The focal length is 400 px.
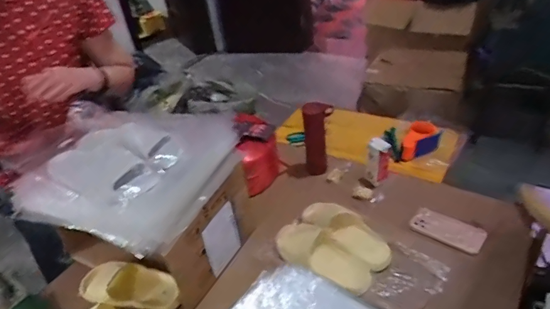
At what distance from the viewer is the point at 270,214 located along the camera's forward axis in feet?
3.551

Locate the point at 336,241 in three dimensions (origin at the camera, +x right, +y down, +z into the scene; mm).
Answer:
(139, 196, 902)

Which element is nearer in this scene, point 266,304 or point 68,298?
point 266,304

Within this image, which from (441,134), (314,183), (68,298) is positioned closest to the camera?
(68,298)

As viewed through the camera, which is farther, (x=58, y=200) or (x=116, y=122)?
(x=116, y=122)

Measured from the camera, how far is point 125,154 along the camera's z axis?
787 mm

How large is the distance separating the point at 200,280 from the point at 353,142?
2.168 ft

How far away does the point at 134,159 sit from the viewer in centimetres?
78.8

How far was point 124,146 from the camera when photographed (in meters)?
0.797

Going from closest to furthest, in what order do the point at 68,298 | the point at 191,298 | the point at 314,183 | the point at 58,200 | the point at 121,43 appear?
1. the point at 58,200
2. the point at 191,298
3. the point at 68,298
4. the point at 314,183
5. the point at 121,43

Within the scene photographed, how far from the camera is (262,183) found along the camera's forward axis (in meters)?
1.119

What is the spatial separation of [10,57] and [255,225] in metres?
0.693

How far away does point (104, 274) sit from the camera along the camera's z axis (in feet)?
2.879

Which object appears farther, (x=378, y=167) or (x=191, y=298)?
(x=378, y=167)

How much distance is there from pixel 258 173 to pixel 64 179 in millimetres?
507

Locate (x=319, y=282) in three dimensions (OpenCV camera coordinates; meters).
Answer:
(0.088, 0.253, 0.792)

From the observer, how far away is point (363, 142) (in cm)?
125.5

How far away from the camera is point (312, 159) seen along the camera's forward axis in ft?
3.832

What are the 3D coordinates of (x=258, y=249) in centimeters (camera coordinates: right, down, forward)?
(-3.9, 22.5, 94.5)

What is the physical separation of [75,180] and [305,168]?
25.03 inches

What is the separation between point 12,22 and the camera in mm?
898

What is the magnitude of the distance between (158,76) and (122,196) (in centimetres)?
208.2

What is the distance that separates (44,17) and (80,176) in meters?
0.441
